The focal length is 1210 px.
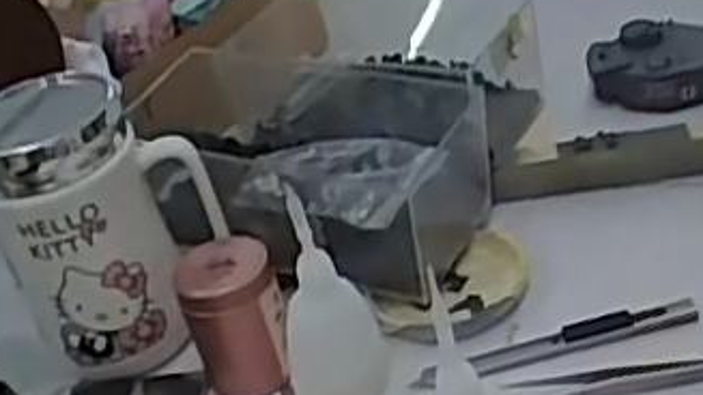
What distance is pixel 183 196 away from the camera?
2.162ft

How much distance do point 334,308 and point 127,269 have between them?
11.4cm

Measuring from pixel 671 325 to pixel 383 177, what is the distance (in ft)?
0.529

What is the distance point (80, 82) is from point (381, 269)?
0.570 feet

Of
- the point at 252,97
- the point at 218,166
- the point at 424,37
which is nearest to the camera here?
the point at 218,166

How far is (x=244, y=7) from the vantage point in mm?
763

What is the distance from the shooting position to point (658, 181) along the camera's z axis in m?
0.636

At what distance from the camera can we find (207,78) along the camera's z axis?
73.4 cm

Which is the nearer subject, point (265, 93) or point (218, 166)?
point (218, 166)

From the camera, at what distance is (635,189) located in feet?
2.094

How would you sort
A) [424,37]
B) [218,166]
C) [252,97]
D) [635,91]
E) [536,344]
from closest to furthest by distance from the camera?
[536,344] < [218,166] < [635,91] < [252,97] < [424,37]

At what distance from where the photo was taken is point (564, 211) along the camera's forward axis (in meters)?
0.631

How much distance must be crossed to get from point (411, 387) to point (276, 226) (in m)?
0.111

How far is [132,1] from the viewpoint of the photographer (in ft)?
2.490

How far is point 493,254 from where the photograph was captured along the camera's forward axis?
61.0 cm

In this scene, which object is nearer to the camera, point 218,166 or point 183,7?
point 218,166

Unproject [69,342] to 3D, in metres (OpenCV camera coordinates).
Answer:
(-0.135, 0.070, 0.588)

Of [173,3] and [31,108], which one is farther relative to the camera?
[173,3]

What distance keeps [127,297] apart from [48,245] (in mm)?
47

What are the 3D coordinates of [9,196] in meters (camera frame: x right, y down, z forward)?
(-0.155, -0.001, 0.555)

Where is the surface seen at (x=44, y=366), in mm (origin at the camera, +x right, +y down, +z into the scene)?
(-149, 82, 594)

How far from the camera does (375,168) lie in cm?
62.4
